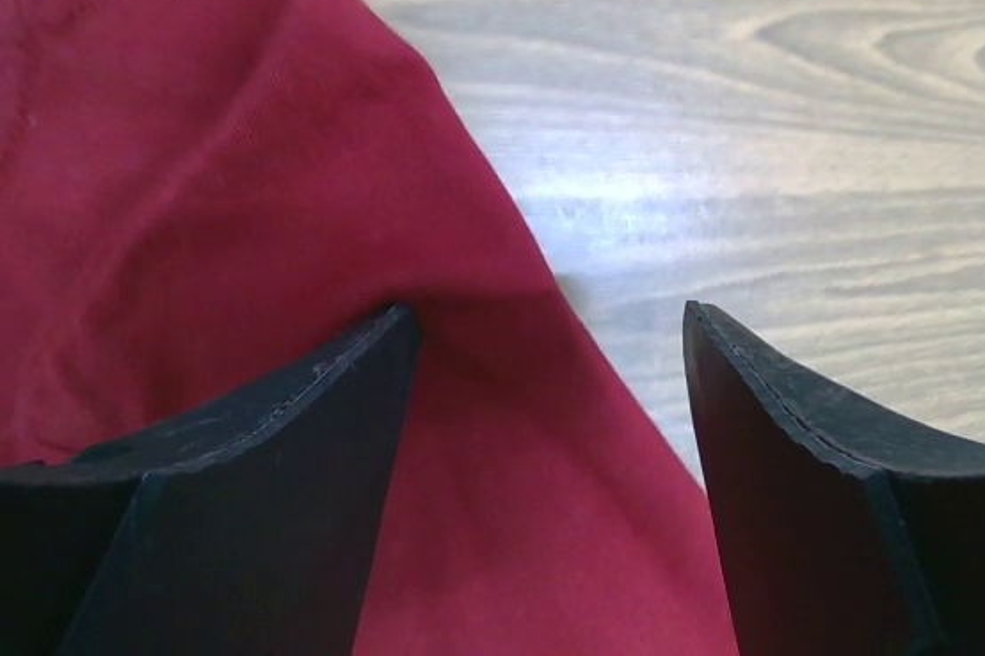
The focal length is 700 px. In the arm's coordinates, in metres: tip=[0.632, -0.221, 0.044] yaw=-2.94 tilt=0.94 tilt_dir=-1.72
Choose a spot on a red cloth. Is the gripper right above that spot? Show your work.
Red cloth: pixel (239, 171)
Where the gripper would land: (529, 309)
Gap right in the picture ≈ -0.060 m
Gap up in the picture ≈ 0.031 m
Picture right, in the arm's axes = (cos(yaw), sin(yaw)) = (cos(-2.94), sin(-2.94)) = (-0.980, -0.200)
Picture up, in the arm's axes = (-sin(yaw), cos(yaw)) = (0.200, -0.980)
Move = gap right × picture right + gap up × picture up = -0.060 × (-0.980, -0.200) + 0.031 × (0.200, -0.980) = (0.065, -0.018) m
Goal = tip + move = (0.632, -0.221) + (0.065, -0.018) = (0.697, -0.239) m
Length of the move = √(0.065² + (-0.018)²) = 0.067 m
Lined up (within 0.02 m)? 0.067 ≥ 0.02, so no
